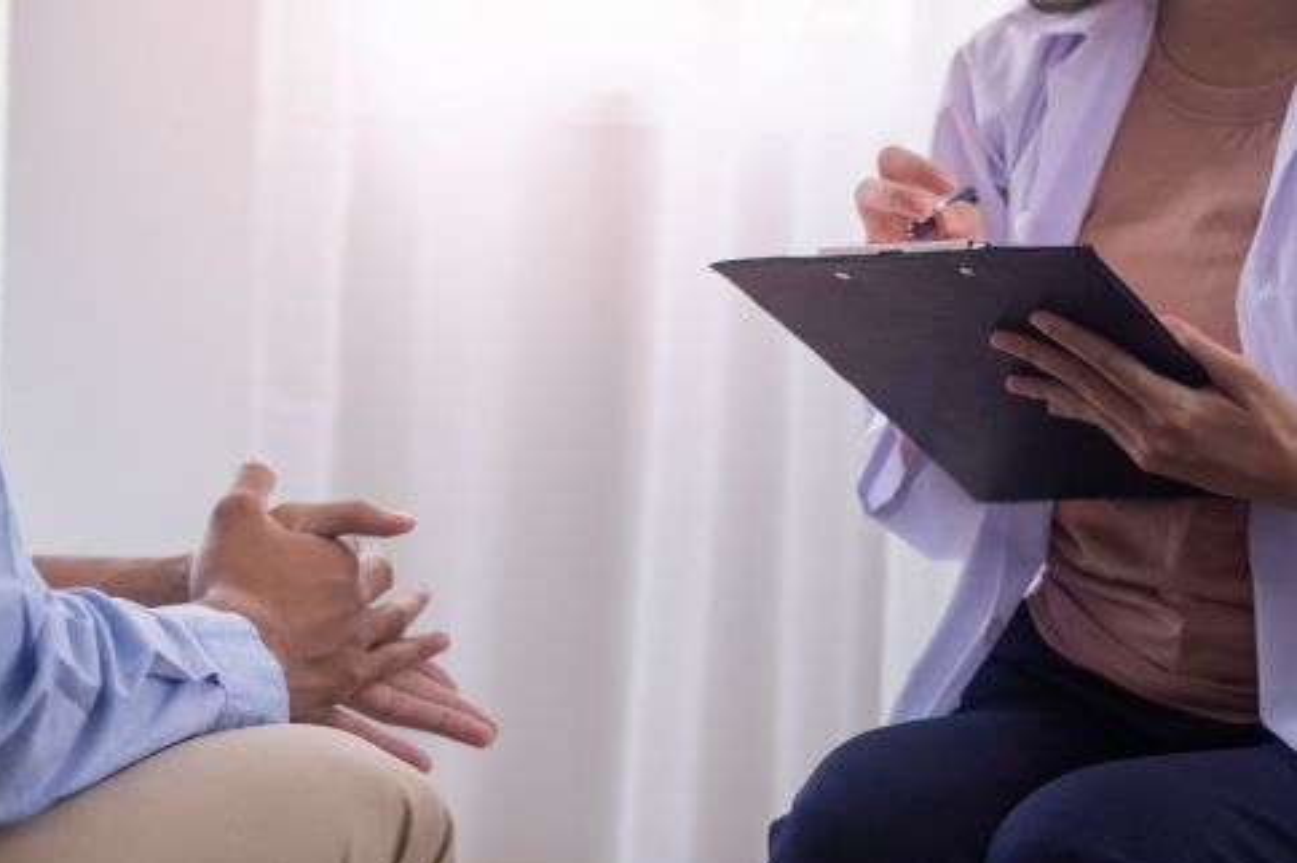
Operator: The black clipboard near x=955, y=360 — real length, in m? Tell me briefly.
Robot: Probably 0.30 metres.
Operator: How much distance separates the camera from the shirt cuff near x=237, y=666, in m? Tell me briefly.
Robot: 1.54 metres.
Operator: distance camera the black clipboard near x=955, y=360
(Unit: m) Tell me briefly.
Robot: Somewhere near 1.70 metres.
